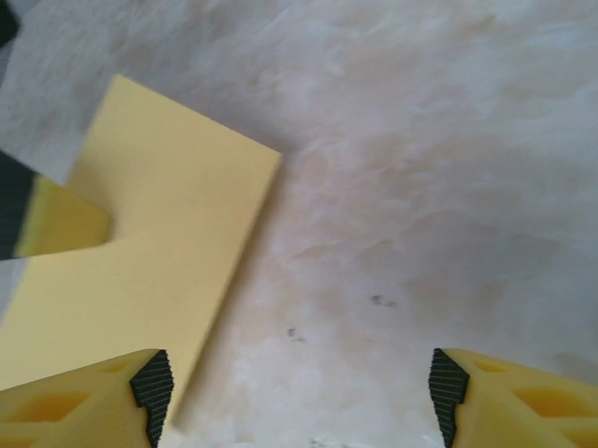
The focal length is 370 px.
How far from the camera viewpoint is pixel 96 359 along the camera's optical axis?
182 millimetres

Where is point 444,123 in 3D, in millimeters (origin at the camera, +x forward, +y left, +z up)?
(188, -74, 54)

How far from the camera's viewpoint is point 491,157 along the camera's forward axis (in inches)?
6.74

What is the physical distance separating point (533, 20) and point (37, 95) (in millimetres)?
592

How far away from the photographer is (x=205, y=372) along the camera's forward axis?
0.746 feet

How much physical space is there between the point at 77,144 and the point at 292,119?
0.291 metres

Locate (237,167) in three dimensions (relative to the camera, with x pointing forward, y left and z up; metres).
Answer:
(0.205, 0.034, 0.034)

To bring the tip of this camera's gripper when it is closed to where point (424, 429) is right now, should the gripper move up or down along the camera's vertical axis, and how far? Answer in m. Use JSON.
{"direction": "down", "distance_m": 0.052}

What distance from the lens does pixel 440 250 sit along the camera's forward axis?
173 mm

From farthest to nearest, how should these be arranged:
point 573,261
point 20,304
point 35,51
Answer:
point 35,51 > point 20,304 > point 573,261

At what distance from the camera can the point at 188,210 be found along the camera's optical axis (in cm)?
19.5

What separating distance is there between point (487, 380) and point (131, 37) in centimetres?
46.5

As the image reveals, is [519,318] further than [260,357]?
No

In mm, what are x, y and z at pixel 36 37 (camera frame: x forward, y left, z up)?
(577, 416, 302)

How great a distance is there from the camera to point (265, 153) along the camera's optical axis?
210mm

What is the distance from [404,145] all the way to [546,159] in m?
0.066

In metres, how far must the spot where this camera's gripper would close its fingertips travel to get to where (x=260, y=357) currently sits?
0.125

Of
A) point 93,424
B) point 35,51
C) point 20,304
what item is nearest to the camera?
point 93,424

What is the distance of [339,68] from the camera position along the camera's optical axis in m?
0.234

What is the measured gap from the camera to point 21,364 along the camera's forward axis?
176 mm

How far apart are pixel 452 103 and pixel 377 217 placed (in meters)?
0.070

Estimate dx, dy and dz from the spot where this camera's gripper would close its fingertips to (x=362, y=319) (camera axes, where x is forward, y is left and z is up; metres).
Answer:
(0.091, -0.031, -0.011)

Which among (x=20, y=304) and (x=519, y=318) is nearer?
(x=519, y=318)

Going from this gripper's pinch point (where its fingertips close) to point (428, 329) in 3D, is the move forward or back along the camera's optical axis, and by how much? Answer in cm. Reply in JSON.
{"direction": "forward", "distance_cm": 7.3}

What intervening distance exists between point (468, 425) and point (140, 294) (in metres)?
0.162

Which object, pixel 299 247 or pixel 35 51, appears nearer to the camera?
pixel 299 247

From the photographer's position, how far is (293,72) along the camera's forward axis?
254 mm
